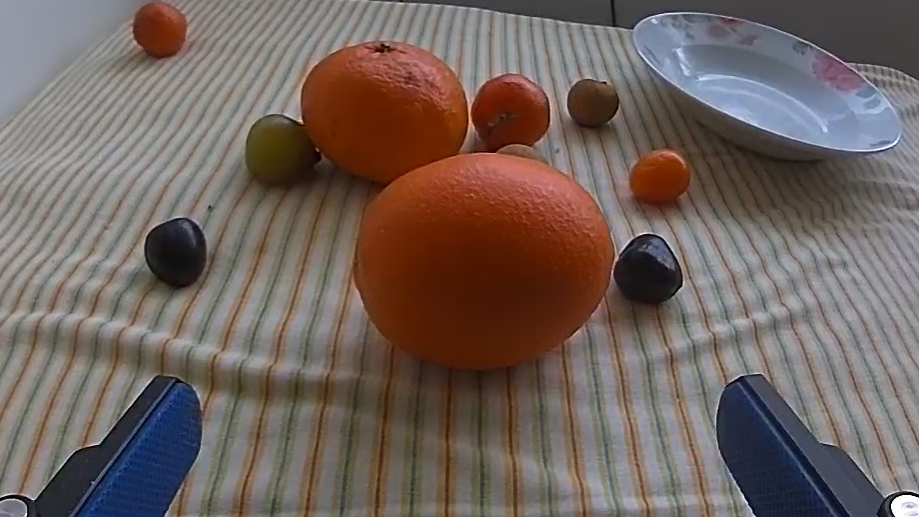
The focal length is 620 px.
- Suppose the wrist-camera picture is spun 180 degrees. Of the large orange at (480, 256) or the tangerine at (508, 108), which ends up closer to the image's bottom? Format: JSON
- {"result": "the tangerine"}
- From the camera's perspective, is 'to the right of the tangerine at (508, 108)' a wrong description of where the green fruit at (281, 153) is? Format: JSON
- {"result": "yes"}
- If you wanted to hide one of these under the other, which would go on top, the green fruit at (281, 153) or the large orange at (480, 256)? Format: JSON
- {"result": "the large orange"}
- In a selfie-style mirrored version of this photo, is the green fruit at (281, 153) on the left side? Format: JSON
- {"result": "no"}
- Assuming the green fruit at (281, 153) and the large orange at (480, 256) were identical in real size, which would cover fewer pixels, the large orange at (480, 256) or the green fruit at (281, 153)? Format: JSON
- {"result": "the green fruit"}
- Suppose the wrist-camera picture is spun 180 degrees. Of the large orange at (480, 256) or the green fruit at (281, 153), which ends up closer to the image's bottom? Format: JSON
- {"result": "the green fruit"}
